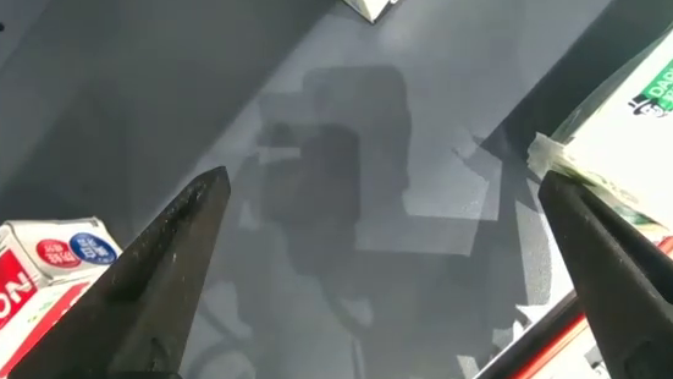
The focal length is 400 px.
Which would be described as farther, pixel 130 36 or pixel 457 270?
pixel 130 36

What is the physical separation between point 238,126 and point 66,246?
3.49 inches

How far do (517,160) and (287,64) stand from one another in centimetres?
10.2

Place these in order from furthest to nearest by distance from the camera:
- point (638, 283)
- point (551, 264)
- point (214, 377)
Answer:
point (214, 377) → point (551, 264) → point (638, 283)

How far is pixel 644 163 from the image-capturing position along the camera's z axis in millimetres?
101

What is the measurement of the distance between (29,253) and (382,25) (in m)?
0.166

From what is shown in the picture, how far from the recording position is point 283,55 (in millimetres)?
175

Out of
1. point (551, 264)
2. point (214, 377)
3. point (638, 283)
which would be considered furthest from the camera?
point (214, 377)

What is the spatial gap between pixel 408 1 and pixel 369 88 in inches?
1.49

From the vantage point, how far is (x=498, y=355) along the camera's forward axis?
14.1cm

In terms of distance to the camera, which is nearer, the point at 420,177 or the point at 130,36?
the point at 420,177

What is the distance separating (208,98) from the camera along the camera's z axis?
0.600ft

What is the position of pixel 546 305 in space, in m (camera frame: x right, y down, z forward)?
(0.076, 0.042, 0.139)

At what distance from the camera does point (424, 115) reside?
156 mm

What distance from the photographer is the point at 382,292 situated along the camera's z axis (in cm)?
15.4

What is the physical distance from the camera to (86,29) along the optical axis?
0.196 m

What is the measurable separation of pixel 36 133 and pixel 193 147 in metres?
0.082

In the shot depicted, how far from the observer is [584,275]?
10.1cm

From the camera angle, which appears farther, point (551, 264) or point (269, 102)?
point (269, 102)

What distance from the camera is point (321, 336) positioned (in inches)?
6.26

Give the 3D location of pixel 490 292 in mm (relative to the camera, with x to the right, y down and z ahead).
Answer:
(57, 38, 144)

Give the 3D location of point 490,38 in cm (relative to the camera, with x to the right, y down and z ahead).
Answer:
(5.9, -5.7, 15.1)

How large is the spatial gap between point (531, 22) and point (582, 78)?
28mm
